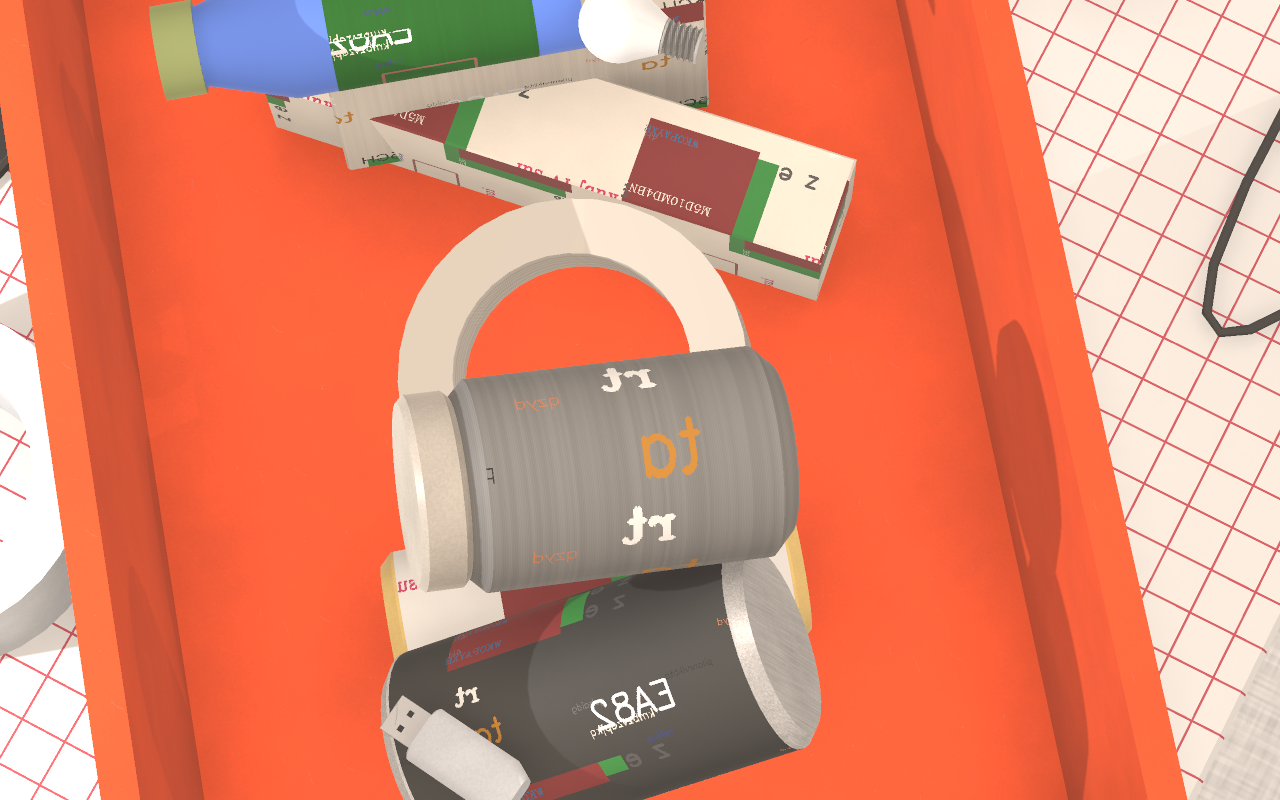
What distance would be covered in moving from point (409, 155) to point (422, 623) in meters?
0.173

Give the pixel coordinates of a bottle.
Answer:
[347, 41]

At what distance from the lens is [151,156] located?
1.234 meters

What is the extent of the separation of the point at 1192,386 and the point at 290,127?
32.0 centimetres

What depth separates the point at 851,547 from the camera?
1.195 meters

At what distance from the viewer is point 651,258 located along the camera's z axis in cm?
112.9

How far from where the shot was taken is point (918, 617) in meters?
1.189

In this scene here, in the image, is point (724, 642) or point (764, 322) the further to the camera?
point (764, 322)

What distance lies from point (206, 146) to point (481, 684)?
253mm

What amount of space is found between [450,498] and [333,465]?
0.194m

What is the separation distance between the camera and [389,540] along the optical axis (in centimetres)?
119.8

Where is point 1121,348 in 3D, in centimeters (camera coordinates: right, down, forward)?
(16.3, -1.7, 121.5)

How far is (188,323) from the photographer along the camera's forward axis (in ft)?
3.997

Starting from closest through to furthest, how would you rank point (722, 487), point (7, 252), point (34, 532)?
1. point (722, 487)
2. point (34, 532)
3. point (7, 252)

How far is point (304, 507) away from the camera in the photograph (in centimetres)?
120.1

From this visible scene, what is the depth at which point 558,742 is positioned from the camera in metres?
1.070

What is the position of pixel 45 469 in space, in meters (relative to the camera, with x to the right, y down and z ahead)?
(-0.192, 0.022, 1.159)

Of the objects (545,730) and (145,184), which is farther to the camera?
(145,184)

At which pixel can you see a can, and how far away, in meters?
(625,684), 1.063 meters
